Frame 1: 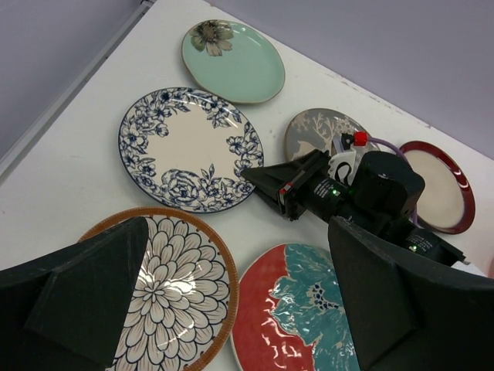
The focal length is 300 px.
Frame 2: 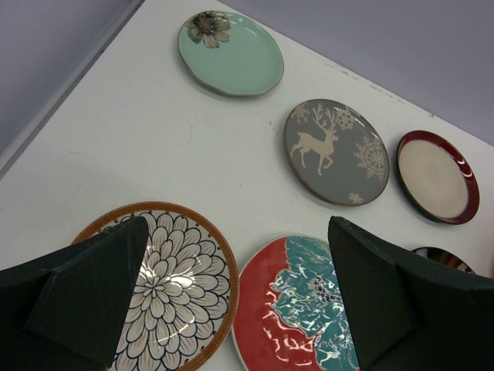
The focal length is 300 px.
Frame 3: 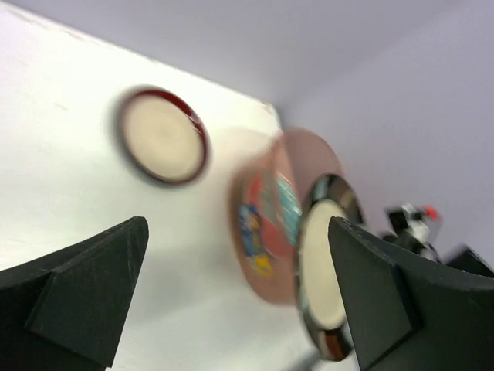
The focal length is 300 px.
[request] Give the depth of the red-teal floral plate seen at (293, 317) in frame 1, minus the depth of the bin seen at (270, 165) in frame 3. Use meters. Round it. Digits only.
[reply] -0.17
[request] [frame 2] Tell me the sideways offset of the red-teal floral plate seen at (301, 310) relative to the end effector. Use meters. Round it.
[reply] right: 0.08
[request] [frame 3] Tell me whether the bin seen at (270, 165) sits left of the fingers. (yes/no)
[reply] no
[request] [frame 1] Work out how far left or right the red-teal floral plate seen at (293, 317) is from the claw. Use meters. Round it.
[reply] right: 0.07
